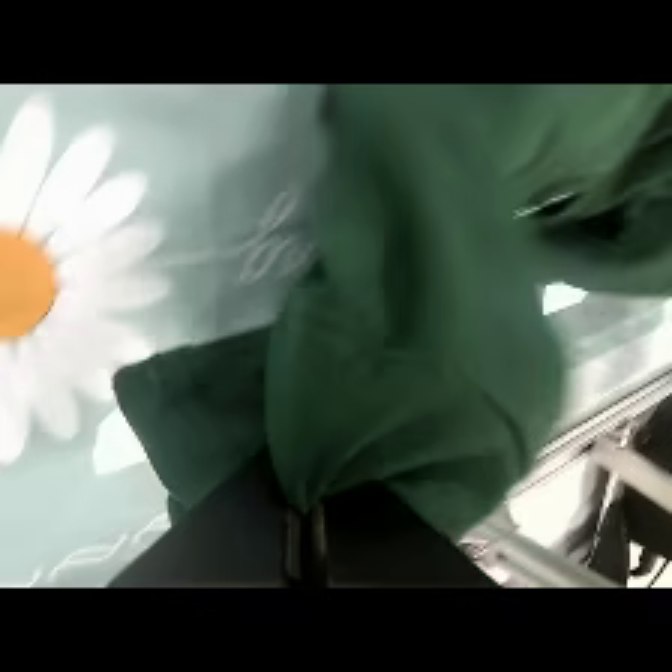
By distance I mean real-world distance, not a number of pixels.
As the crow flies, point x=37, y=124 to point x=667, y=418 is 56.8 cm.
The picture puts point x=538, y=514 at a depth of 54.7 cm.
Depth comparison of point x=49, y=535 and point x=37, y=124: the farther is point x=49, y=535.
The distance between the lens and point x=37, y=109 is 21.5 cm.
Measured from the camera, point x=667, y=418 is 61.4 cm away.
